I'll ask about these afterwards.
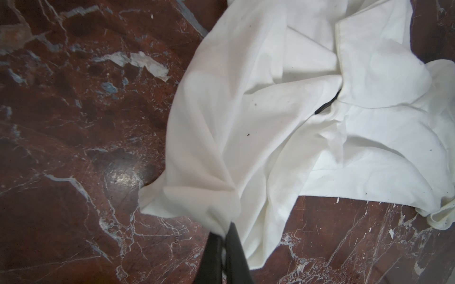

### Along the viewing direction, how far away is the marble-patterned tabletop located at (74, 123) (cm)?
12.9 centimeters

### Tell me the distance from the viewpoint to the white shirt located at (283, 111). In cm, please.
15.9 centimeters

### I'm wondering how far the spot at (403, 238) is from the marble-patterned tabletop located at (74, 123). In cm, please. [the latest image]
57.4 centimeters

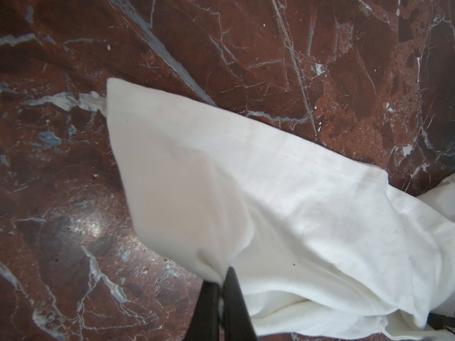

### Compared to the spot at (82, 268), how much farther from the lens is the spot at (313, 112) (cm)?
5.1 centimeters

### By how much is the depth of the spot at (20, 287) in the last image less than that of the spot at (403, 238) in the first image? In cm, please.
21.0 centimeters

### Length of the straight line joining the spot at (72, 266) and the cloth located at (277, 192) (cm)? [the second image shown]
16.8 centimeters

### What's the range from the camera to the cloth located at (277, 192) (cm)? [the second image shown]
17.8 centimeters

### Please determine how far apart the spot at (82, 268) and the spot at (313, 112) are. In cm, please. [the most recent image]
22.7 centimeters

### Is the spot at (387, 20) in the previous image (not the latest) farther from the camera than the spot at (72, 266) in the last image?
Yes

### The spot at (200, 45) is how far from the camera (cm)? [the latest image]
14.0 centimeters

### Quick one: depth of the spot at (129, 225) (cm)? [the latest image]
14.2 centimeters

